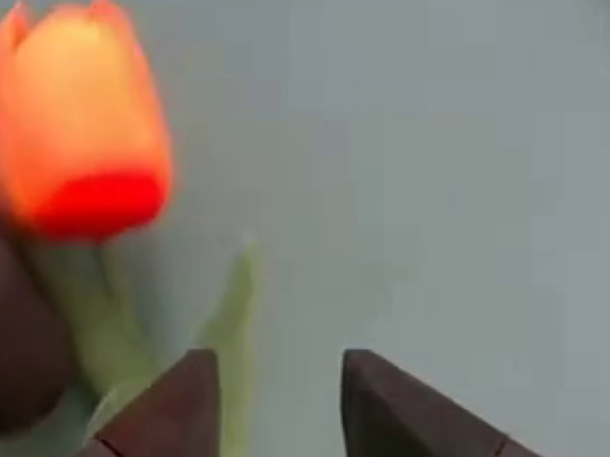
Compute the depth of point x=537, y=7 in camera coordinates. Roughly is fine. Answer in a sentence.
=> The depth of point x=537, y=7 is 9 inches.
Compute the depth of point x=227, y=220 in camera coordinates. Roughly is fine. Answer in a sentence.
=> The depth of point x=227, y=220 is 7 inches.
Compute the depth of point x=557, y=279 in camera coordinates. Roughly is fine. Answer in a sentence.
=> The depth of point x=557, y=279 is 9 inches.
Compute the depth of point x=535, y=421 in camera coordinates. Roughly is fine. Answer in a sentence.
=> The depth of point x=535, y=421 is 9 inches.
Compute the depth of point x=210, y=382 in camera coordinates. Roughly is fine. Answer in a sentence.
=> The depth of point x=210, y=382 is 4 inches.
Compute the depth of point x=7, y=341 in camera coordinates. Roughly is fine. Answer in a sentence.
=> The depth of point x=7, y=341 is 4 inches.
